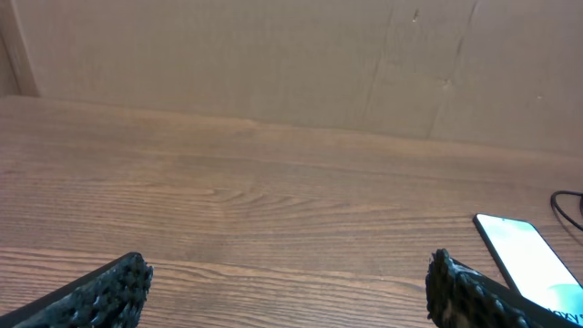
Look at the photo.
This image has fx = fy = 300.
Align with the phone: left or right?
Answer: right
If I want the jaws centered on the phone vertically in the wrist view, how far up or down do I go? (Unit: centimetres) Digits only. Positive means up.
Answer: -17.6
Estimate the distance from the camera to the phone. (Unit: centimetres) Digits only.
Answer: 31.9
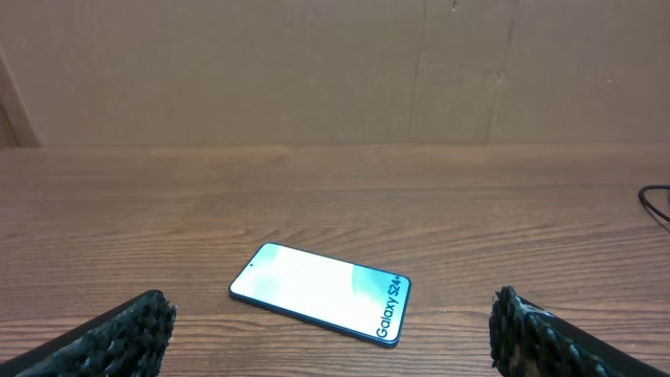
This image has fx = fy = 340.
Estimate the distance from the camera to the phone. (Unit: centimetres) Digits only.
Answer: 30.3
